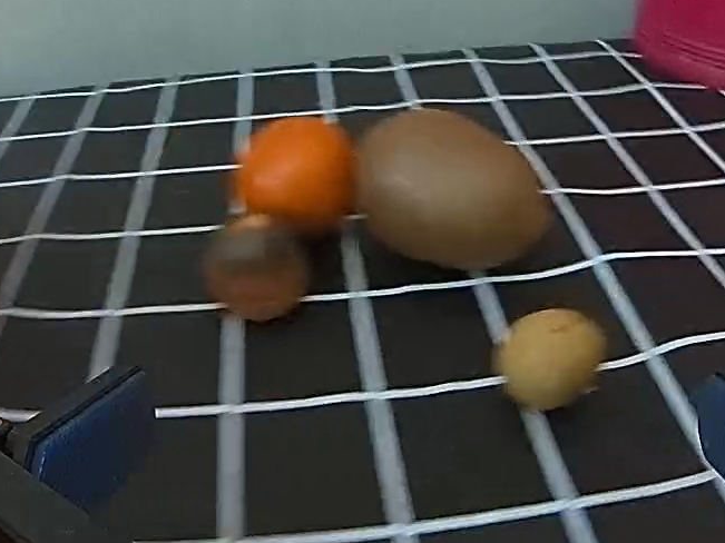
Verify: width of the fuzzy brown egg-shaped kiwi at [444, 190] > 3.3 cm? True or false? true
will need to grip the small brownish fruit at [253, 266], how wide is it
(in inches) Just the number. 1.3
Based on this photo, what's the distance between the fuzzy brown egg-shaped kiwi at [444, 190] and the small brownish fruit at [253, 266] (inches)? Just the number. 2.4
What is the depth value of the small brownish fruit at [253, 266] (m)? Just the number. 0.240
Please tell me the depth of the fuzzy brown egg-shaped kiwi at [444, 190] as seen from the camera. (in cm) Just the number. 24.8
